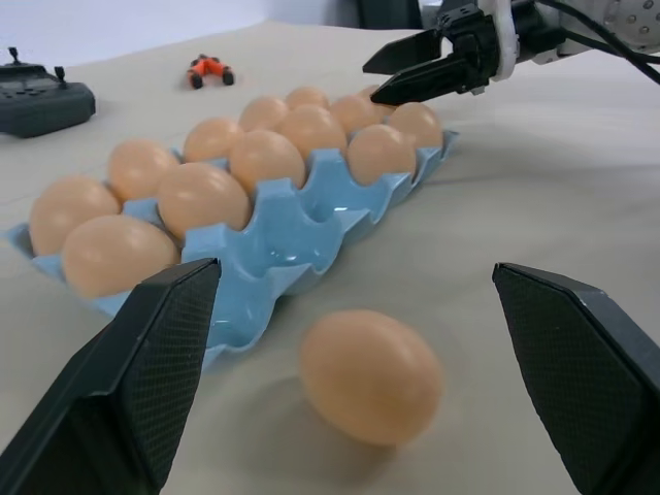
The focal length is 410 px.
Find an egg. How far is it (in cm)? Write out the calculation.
Location: (372, 378)
Edges: (302, 343), (436, 410)
Size in pixels = sqrt((436 - 302)**2 + (410 - 343)**2) = 150 px
Real size ~ 4.9 cm
Distance = focal length * real size / size in pixels = 410 * 4.9 / 150 = 13.4 cm
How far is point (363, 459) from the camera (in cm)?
13.5
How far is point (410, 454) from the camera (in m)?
0.14
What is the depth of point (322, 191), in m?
0.24
